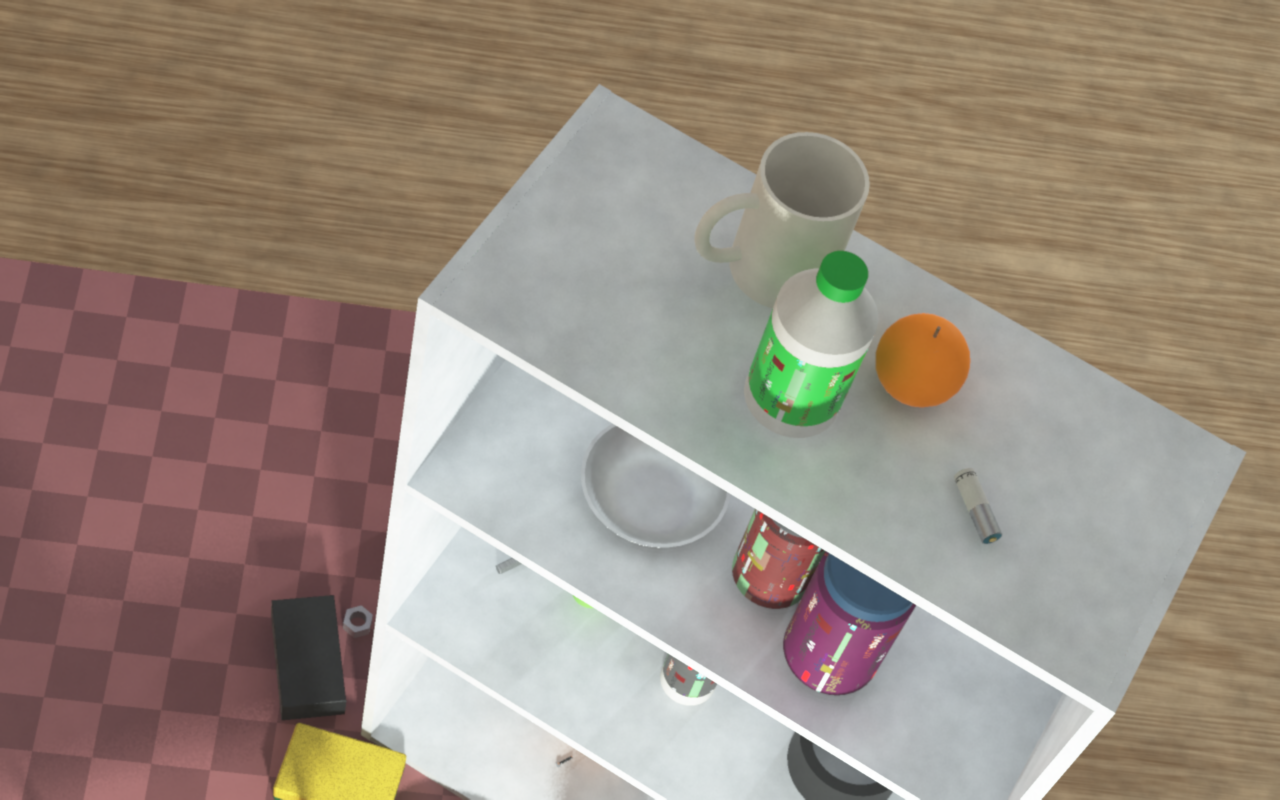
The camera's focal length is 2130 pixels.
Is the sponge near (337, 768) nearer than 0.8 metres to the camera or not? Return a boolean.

False

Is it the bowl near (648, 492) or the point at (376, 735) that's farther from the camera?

point at (376, 735)

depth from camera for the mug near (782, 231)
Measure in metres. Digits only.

1.39

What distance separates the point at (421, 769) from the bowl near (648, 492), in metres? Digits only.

0.51

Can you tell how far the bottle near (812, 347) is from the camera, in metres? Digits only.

1.32

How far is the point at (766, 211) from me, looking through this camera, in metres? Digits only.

1.39

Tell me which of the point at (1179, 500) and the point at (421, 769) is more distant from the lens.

point at (421, 769)

